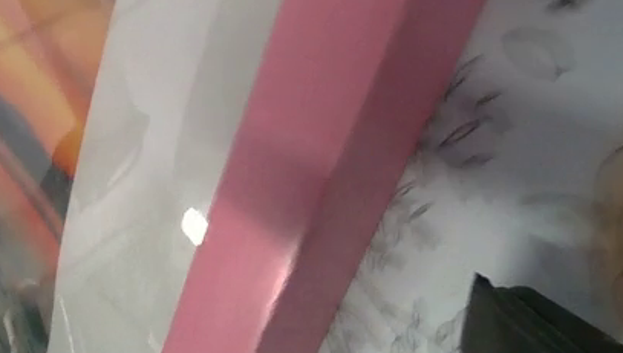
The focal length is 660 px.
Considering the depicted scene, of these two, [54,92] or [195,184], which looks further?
[54,92]

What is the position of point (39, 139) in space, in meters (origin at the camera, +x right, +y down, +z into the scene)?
(-0.079, -0.010, 0.182)

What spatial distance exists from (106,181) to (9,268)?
0.070m

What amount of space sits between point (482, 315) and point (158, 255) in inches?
3.25

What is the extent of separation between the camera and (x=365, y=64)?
95 millimetres

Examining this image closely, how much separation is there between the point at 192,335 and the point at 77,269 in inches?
2.63

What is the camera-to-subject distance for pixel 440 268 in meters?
0.110

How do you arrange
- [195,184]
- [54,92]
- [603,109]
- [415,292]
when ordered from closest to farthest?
[603,109]
[415,292]
[195,184]
[54,92]

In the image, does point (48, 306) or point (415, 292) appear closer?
point (415, 292)

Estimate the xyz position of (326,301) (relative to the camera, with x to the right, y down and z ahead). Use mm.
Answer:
(2, 22, 122)

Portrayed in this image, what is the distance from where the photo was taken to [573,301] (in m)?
0.098

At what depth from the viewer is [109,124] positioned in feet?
0.520

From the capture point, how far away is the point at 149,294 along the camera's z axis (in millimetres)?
159

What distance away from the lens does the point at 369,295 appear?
0.120 m

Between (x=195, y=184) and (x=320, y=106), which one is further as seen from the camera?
(x=195, y=184)

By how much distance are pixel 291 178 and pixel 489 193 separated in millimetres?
29

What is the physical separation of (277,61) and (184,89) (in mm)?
43

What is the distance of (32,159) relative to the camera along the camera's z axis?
0.187 meters

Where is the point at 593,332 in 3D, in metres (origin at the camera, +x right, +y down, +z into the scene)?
(0.031, 0.017, 0.081)

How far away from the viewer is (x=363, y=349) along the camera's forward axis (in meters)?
0.124

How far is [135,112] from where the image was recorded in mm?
151

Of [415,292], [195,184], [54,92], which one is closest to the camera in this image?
[415,292]

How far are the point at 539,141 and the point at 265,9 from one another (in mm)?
54
